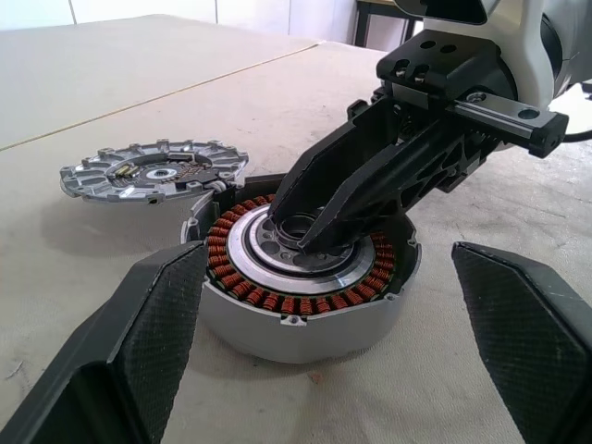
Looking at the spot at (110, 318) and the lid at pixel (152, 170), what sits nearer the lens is the spot at (110, 318).
